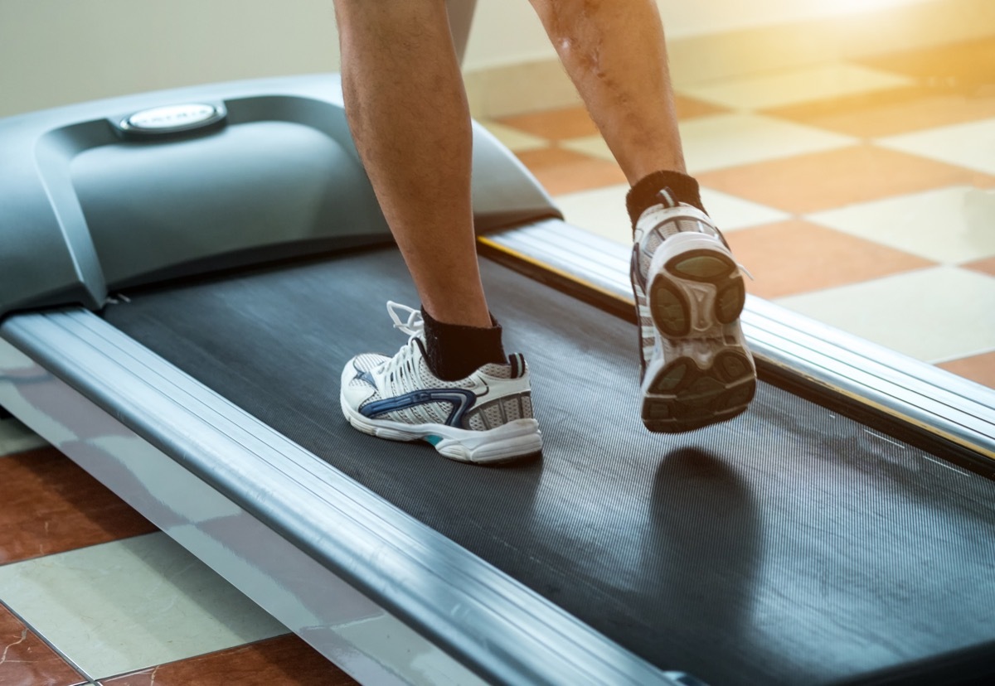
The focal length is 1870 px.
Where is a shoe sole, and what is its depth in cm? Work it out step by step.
Pixel: (458, 438)
Edge pixels: (349, 422), (541, 448)
Apparent size = sqrt((541 - 349)^2 + (448 - 422)^2) = 194 px
Actual size ≈ 23.2 cm
Depth = focal length * actual size / apparent size = 1870 * 23.2 / 194 = 223.6 cm
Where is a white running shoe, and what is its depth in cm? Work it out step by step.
Pixel: (688, 321)
Edge pixels: (665, 190), (701, 427)
Apparent size = sqrt((701 - 665)^2 + (427 - 190)^2) = 240 px
Actual size ≈ 27.1 cm
Depth = focal length * actual size / apparent size = 1870 * 27.1 / 240 = 211.2 cm
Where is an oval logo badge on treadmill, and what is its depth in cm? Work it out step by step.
Pixel: (172, 118)
Edge pixels: (120, 124), (223, 111)
Apparent size = sqrt((223 - 120)^2 + (124 - 111)^2) = 104 px
Actual size ≈ 17.8 cm
Depth = focal length * actual size / apparent size = 1870 * 17.8 / 104 = 320.1 cm
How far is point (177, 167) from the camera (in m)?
3.105
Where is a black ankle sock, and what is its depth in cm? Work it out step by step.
Pixel: (459, 348)
Edge pixels: (424, 346), (503, 350)
Apparent size = sqrt((503 - 424)^2 + (350 - 346)^2) = 79 px
Actual size ≈ 9.5 cm
Depth = focal length * actual size / apparent size = 1870 * 9.5 / 79 = 224.9 cm
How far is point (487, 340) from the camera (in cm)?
224.8
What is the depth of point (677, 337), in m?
2.102
